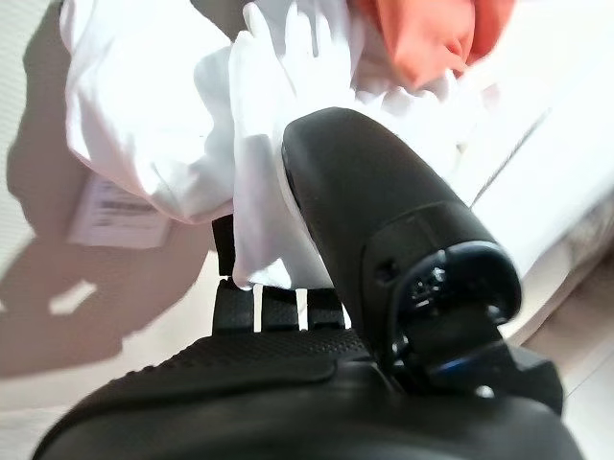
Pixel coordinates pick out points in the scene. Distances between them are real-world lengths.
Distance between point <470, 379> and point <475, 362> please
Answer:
0.3 centimetres
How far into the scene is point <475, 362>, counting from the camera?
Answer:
4.7 centimetres
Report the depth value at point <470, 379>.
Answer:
4.7 centimetres
